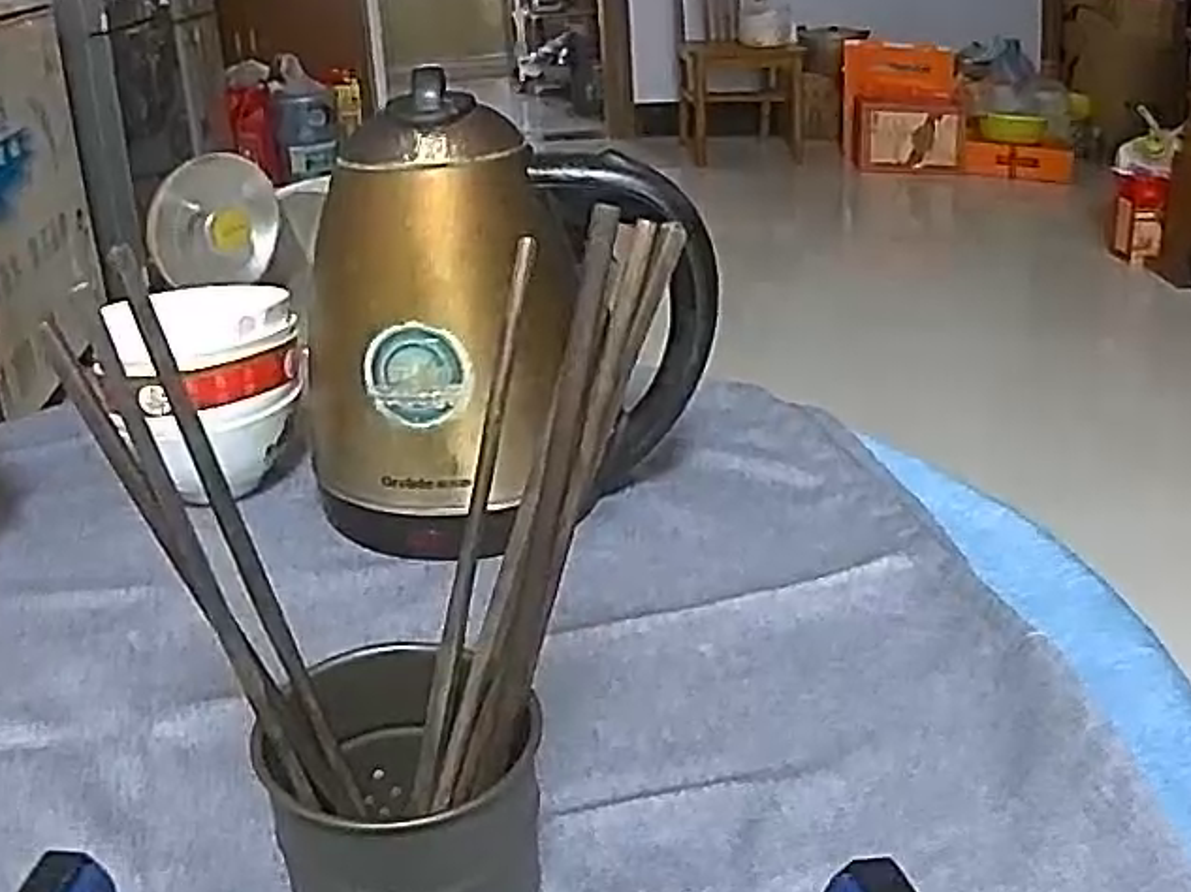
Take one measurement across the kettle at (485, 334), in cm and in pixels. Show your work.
True size ≈ 21.8 cm
Opposite edges: (382, 550), (570, 156)
Size in pixels = √((570 − 382)² + (550 − 156)²) = 437 px
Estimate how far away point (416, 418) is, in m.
0.549
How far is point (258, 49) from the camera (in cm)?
421.4
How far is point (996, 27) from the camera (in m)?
4.112
